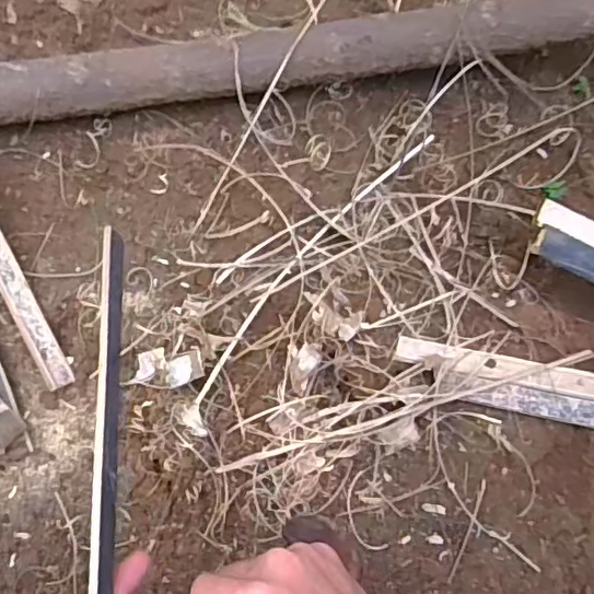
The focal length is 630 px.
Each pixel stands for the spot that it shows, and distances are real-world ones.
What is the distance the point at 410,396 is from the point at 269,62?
0.361 metres

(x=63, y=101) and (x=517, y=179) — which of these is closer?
(x=63, y=101)

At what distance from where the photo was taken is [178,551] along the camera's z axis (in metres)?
0.588

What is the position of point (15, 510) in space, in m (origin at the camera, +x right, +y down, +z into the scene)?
(-0.274, 0.207, 0.576)

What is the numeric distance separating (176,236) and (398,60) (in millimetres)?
287

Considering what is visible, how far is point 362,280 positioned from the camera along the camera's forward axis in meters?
0.688

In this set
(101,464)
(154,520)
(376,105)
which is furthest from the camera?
(376,105)

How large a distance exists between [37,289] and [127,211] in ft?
0.403

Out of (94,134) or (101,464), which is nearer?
(101,464)

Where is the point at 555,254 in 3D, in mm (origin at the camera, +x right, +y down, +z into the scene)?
(250, -38, 655)

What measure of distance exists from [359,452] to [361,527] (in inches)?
2.98

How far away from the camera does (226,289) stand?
0.659 meters

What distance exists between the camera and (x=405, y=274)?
70.1 centimetres

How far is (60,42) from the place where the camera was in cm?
70.2

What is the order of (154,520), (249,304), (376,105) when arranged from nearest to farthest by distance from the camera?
(154,520)
(249,304)
(376,105)

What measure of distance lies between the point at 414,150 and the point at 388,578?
44.2cm

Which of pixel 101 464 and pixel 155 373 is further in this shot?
pixel 155 373

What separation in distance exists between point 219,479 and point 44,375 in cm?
20.2

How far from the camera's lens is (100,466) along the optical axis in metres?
0.340

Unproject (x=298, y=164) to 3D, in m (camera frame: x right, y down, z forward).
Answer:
(-0.001, -0.139, 0.705)

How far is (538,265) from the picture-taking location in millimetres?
731

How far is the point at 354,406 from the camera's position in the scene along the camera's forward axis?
0.637 metres

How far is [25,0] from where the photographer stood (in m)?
0.700
